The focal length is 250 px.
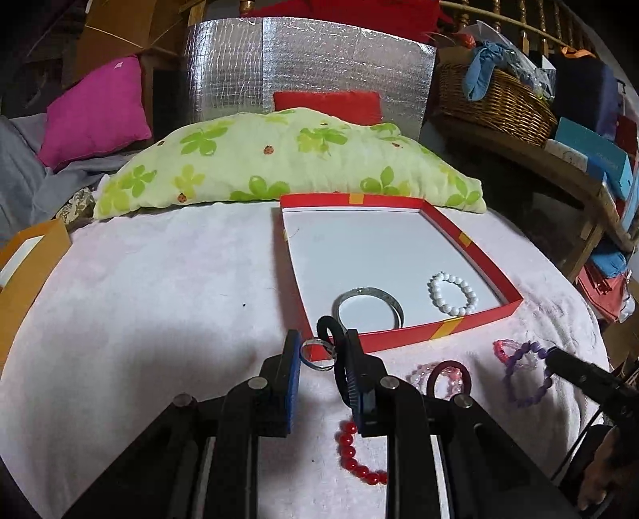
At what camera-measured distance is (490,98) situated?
1.530 ft

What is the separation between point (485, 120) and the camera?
527 millimetres

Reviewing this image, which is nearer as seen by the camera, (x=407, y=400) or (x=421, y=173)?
(x=407, y=400)

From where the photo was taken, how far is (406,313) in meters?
0.230

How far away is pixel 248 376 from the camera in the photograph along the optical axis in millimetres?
170

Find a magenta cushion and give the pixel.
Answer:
(96, 112)

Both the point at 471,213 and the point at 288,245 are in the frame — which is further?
the point at 471,213

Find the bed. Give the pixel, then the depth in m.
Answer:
[160,280], 0.234 m

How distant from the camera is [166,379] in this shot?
153mm

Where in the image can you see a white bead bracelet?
(453, 294)

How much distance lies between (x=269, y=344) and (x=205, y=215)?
0.264 meters

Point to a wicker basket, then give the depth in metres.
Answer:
(495, 100), 0.459 metres

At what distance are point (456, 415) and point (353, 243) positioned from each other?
26.9 cm

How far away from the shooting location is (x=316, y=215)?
36.6cm

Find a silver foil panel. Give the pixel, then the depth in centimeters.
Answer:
[312,68], 70.1 centimeters

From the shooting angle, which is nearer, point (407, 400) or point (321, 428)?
point (407, 400)

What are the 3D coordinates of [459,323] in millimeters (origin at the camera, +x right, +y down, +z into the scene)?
(131, 46, 199)

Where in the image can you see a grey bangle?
(368, 308)

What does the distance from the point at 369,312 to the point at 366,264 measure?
0.245ft

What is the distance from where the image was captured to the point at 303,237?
1.042ft

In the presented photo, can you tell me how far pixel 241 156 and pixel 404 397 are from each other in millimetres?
422

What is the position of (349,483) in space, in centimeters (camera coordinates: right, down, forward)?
(1.9, 13.6, 11.5)

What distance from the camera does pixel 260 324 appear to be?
20.9cm
